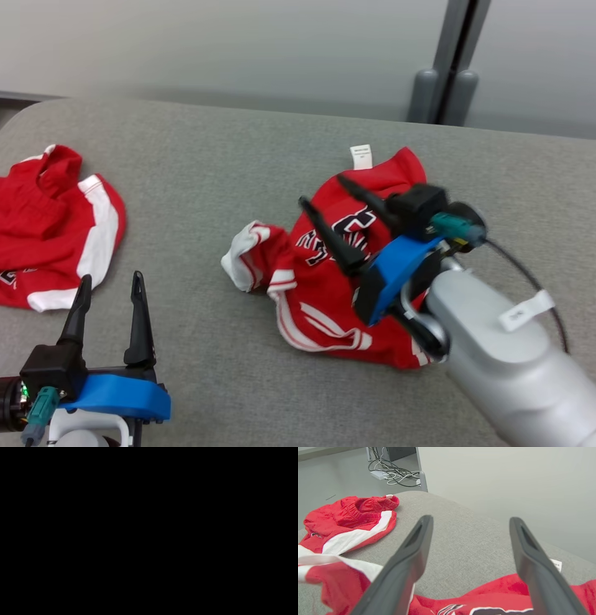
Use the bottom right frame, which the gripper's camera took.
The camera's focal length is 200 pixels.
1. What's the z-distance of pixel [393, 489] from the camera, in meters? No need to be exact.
Maybe 1.49 meters.
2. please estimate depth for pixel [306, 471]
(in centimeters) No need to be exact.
Pixel [306, 471] sits about 215 centimeters away.
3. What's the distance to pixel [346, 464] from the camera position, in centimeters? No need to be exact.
The camera is 216 centimeters from pixel [346, 464].
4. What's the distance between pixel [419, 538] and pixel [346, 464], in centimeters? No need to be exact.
It's about 243 centimeters.
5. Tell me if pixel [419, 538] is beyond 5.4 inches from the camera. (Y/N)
N
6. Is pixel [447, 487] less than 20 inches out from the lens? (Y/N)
N
